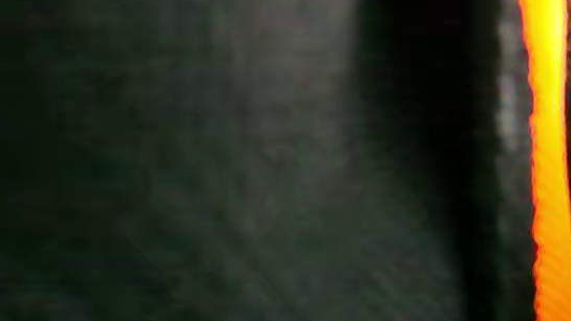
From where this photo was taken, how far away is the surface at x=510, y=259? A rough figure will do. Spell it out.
Six centimetres
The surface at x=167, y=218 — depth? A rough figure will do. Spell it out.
Five centimetres
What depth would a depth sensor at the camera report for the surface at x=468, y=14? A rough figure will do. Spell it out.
Six centimetres
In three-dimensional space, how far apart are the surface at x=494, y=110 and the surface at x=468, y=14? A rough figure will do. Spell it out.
One centimetre
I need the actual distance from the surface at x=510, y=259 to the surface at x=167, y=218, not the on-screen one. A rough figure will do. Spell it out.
Four centimetres
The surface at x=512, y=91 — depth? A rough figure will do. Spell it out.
Six centimetres
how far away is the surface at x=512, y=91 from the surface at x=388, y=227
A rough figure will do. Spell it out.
Two centimetres
